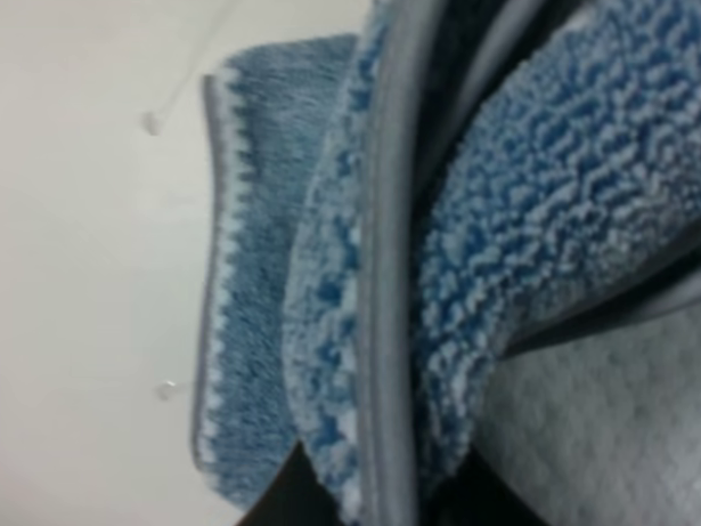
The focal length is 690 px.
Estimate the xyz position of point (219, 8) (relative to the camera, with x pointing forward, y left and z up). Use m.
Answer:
(0.260, 0.049, 0.094)

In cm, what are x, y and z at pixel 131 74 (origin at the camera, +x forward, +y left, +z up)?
(26.6, 8.3, 7.1)

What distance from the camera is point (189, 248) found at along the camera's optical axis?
256 mm

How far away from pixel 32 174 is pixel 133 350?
0.267 feet

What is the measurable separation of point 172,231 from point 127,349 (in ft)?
0.154

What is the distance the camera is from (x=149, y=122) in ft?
0.863

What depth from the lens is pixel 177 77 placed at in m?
0.262

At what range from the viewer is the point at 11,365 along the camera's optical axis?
0.881ft

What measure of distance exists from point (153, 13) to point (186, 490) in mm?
177

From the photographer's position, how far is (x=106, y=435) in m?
0.257

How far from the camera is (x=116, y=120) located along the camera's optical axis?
0.266m

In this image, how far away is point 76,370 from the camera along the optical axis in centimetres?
26.2

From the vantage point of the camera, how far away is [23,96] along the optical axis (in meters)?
0.276

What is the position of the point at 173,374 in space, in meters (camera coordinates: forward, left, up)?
(0.254, 0.064, -0.041)

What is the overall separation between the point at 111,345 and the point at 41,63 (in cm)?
11.5

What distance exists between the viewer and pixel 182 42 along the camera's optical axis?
0.861ft

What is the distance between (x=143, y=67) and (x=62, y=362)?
0.115m

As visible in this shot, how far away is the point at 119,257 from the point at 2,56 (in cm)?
9.7
